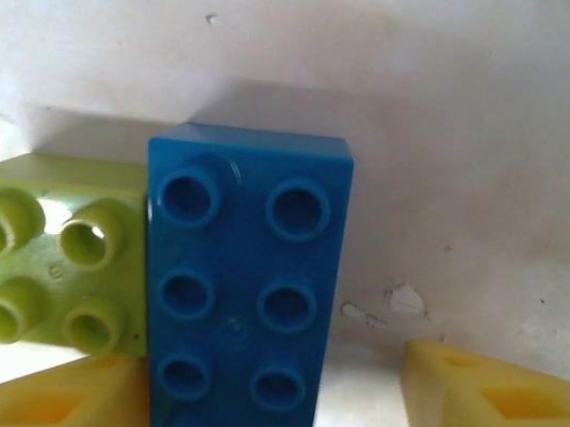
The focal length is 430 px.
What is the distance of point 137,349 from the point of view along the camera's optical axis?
7.7 centimetres

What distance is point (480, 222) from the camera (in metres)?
0.084

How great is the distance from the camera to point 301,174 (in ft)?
0.207

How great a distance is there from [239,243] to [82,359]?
41 mm

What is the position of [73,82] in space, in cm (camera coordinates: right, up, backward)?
(-4.1, 2.5, -8.0)

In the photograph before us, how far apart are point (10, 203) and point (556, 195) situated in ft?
0.320

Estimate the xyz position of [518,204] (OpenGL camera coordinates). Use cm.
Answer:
(4.5, 0.2, -8.2)

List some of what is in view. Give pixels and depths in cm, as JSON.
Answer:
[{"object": "smaller lime brick", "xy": [49, 267], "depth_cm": 7.2}, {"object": "blue brick", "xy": [248, 283], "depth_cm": 7.0}]

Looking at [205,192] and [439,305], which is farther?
[439,305]

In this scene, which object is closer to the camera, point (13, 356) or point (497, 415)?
point (497, 415)

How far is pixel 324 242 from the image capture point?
0.218ft

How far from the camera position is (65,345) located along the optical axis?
7.7 cm

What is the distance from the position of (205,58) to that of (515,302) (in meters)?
0.079

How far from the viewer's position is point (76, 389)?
0.230ft

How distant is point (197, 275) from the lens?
0.217ft

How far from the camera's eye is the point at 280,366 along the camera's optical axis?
0.072 metres

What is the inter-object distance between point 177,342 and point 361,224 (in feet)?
0.135

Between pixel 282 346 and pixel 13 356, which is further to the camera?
pixel 13 356
